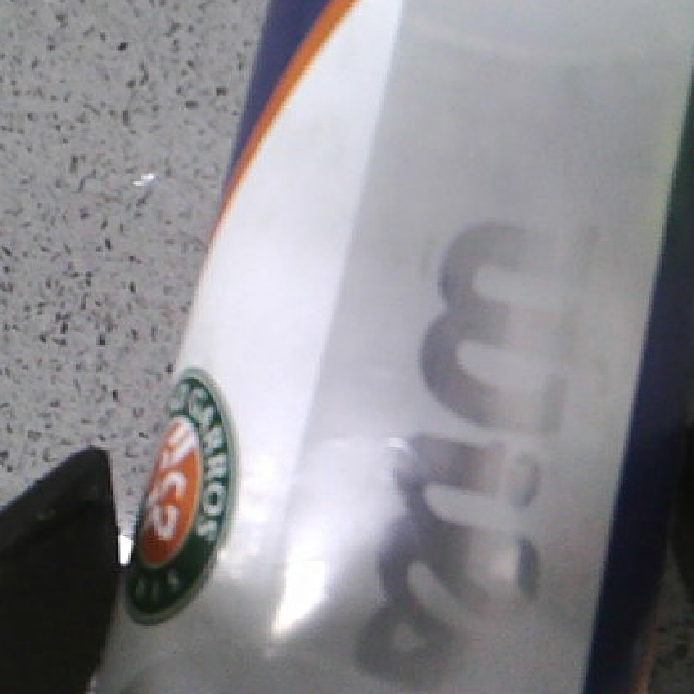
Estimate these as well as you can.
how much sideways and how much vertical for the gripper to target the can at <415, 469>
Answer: 1 millimeter to the right and 19 millimeters up
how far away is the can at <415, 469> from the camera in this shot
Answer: Approximately 90 millimeters
